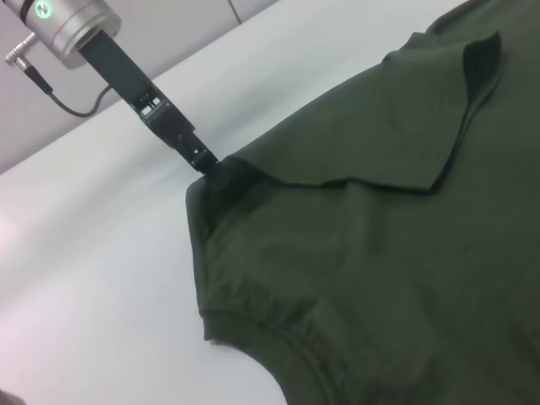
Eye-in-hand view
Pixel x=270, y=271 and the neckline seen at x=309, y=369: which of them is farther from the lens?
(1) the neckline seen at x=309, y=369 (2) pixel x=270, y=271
2
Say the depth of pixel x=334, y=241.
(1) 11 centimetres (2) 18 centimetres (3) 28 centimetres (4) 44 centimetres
4
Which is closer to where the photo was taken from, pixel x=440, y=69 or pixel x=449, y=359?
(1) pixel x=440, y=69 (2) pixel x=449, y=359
2
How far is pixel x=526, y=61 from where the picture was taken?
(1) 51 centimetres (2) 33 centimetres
1
